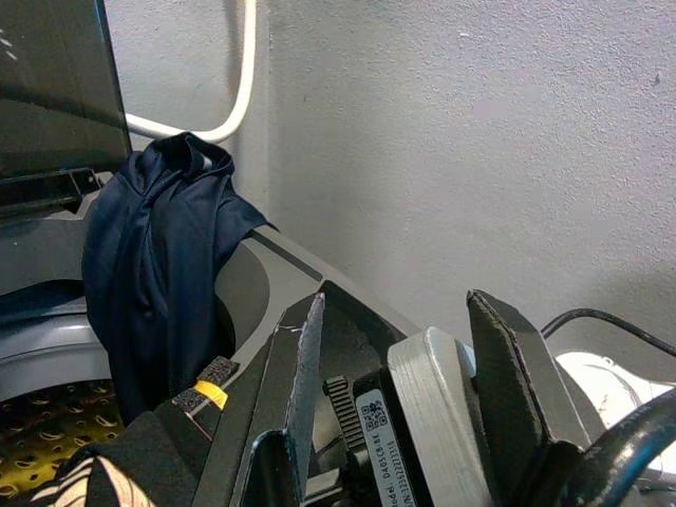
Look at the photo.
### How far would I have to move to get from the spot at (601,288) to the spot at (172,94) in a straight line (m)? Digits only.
0.662

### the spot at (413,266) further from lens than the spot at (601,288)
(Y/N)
Y

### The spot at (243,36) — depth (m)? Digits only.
0.653

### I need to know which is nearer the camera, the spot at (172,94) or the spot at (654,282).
spot at (654,282)

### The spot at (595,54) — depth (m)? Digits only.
0.486

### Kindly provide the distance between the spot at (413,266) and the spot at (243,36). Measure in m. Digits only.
0.444

